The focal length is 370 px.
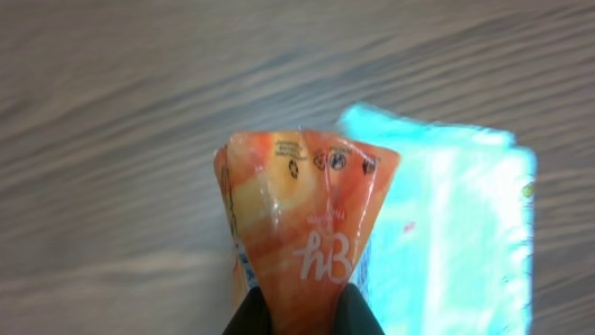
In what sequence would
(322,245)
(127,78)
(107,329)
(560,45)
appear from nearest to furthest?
(322,245), (107,329), (127,78), (560,45)

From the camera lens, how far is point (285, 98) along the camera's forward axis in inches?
10.06

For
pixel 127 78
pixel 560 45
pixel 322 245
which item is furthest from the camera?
pixel 560 45

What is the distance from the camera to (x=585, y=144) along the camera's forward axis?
26.3 cm

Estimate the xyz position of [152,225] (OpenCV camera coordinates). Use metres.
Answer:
(-0.096, 0.038, 0.240)

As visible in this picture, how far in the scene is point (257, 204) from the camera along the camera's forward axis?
0.09 m

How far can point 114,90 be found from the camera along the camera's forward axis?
250 mm

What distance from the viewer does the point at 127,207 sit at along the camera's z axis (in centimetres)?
24.0

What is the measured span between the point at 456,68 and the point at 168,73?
0.20 metres

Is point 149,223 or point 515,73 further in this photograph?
point 515,73

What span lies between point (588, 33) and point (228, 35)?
0.873 feet

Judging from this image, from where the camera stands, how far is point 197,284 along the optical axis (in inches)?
9.30

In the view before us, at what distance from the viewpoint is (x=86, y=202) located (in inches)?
9.42

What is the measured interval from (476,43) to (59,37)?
0.30 metres

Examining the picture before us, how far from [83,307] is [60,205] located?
0.07 meters

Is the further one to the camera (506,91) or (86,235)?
(506,91)

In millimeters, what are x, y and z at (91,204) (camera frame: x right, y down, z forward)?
(-137, 24, 239)

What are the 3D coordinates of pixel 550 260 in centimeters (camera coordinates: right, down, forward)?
(17.5, 6.4, 25.1)

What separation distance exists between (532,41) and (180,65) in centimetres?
25.6

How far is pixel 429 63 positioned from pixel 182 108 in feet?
0.58

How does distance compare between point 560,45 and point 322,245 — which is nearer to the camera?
point 322,245

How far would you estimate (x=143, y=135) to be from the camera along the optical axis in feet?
0.81

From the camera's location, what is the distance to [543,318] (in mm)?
246
